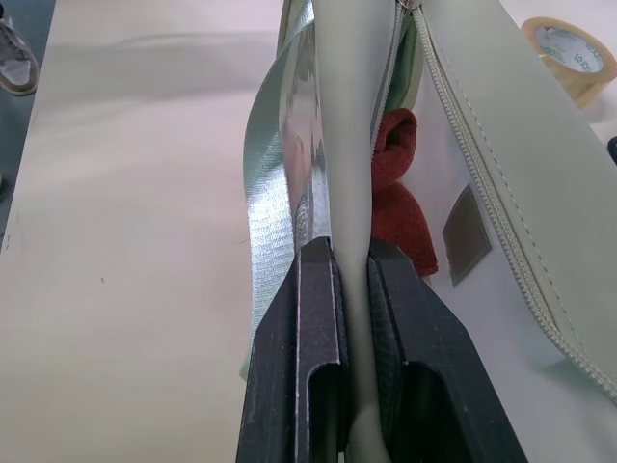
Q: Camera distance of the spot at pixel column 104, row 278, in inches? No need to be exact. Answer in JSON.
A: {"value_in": 8}
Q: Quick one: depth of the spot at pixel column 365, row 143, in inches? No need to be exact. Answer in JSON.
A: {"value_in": 3}
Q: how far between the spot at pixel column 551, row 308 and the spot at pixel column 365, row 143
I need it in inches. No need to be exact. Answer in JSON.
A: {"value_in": 2}
